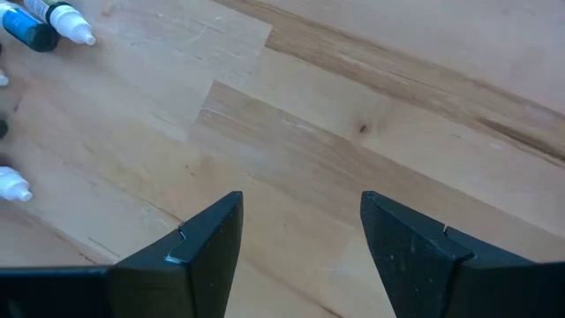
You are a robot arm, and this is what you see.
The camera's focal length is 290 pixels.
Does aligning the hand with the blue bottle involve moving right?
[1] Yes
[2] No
[2]
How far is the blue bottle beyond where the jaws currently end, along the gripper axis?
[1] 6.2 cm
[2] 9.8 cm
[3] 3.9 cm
[2]
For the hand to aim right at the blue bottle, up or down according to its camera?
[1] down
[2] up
[2]
